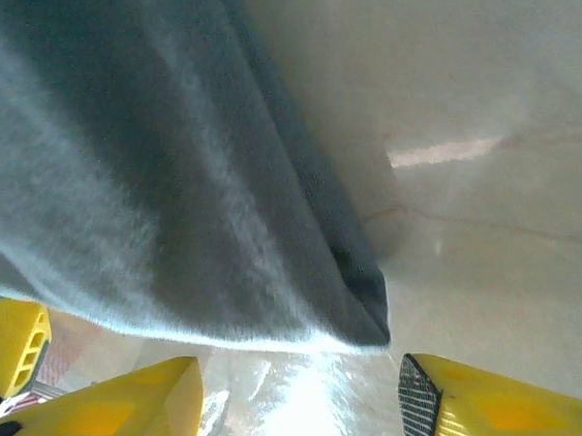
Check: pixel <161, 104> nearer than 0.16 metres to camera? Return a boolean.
True
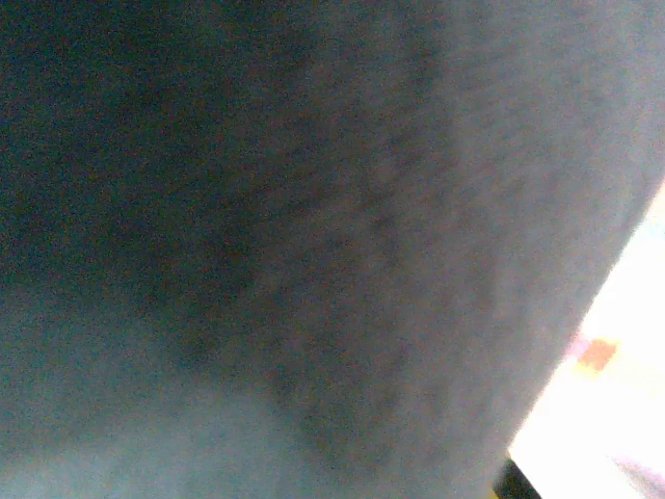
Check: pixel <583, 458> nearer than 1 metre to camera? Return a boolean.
True
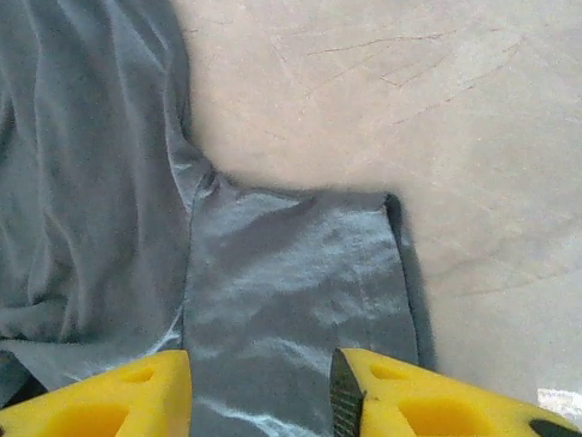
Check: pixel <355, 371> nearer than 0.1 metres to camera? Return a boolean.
True
